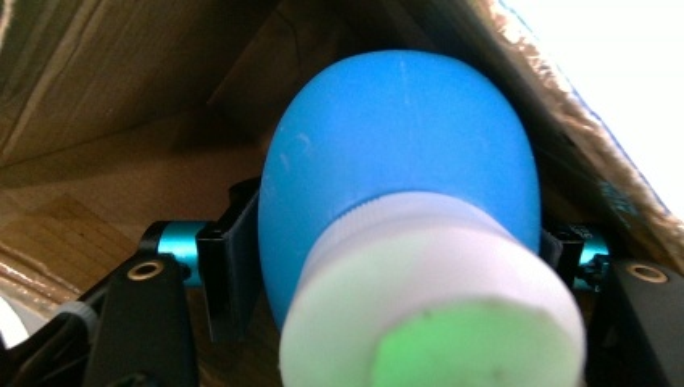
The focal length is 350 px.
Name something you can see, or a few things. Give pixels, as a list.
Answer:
- blue bottle [399,152]

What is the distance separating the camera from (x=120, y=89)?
10.7 cm

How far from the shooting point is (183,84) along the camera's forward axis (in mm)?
150

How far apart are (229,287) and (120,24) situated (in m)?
0.07

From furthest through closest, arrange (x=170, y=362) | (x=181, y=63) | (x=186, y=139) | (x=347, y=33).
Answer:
(x=347, y=33), (x=186, y=139), (x=181, y=63), (x=170, y=362)

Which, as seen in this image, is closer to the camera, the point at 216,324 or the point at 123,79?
the point at 216,324

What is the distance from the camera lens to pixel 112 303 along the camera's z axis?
0.06 meters

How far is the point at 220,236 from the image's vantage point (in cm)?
7.6

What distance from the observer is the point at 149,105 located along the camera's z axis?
13.3 cm

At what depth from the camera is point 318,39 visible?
0.20 m

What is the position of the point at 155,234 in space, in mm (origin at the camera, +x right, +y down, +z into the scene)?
(-42, 9, 79)

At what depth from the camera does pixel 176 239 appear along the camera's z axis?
0.258 ft

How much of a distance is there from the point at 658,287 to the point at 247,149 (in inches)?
7.00

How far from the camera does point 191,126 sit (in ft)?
0.55

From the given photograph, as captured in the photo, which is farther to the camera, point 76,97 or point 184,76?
point 184,76

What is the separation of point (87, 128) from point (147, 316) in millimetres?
76

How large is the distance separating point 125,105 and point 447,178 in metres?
0.11

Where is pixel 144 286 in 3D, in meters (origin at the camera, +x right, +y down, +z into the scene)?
(-0.037, 0.018, 0.066)
